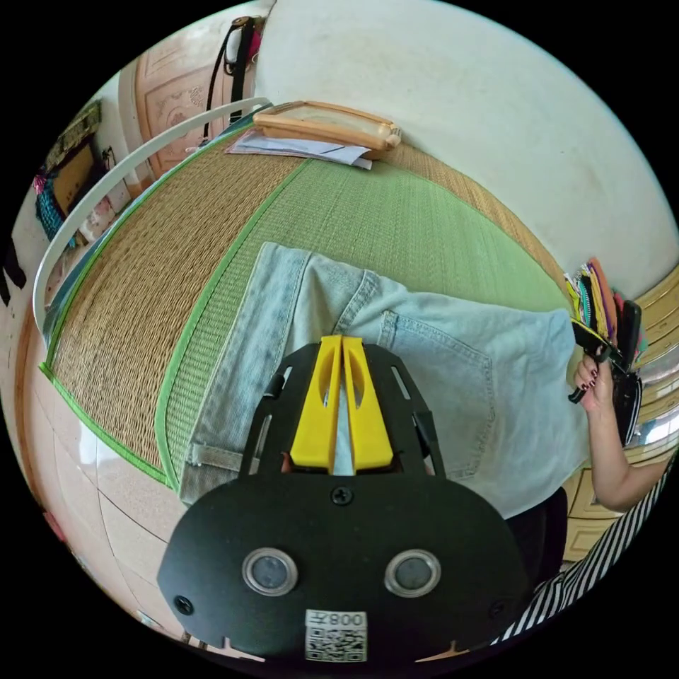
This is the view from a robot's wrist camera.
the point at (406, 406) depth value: 7.9cm
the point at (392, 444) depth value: 6.6cm
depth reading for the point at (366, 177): 24.6cm
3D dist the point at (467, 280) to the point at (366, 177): 22.1cm
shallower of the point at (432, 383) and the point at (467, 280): The point at (432, 383)
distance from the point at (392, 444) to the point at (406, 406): 1.9cm
